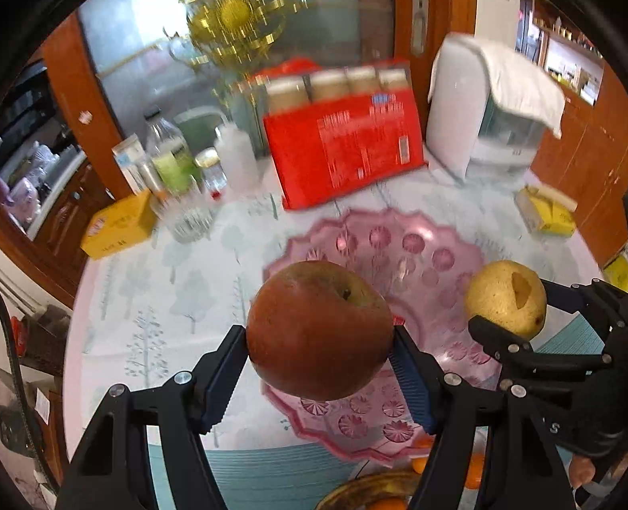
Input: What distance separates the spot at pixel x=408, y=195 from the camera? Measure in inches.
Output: 15.8 in or so.
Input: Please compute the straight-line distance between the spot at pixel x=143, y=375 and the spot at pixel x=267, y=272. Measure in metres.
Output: About 0.240 m apart.
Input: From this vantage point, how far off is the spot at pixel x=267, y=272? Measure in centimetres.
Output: Close to 25.4 cm.
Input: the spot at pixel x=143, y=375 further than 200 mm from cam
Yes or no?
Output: yes
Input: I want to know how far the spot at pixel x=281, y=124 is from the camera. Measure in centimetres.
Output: That's 29.2 cm.
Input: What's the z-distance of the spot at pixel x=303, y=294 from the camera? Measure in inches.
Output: Roughly 3.5 in.
